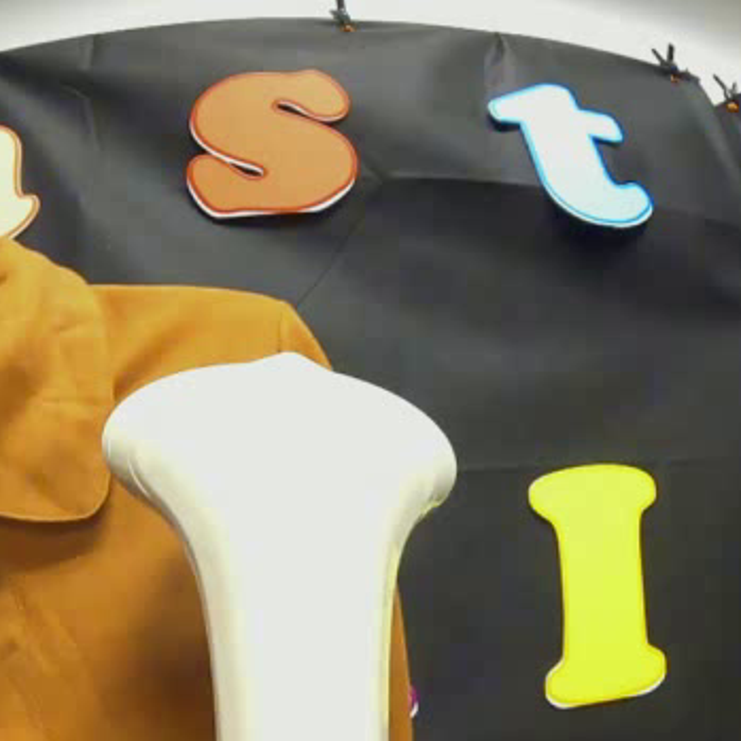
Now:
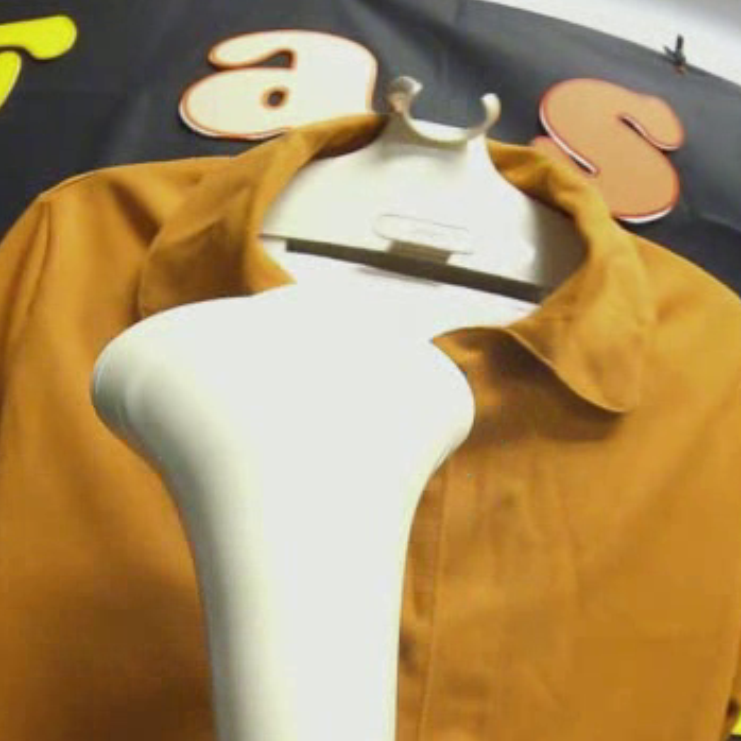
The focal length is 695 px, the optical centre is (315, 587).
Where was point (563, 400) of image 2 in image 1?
[20, 528]
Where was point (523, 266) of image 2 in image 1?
out of view
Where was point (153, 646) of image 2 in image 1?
out of view
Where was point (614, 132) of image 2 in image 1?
[274, 122]
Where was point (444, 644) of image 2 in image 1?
out of view
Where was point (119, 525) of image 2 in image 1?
out of view
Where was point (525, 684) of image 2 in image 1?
out of view
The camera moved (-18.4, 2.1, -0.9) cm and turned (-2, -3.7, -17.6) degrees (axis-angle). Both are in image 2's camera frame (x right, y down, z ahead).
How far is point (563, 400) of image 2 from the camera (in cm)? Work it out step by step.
Same point in image 1: (20, 528)
Lens distortion: too large to triangulate
Estimated depth ~ 26.3 cm
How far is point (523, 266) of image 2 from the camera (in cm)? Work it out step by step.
Same point in image 1: out of view, so can't triangulate
Estimated depth ~ 27.4 cm
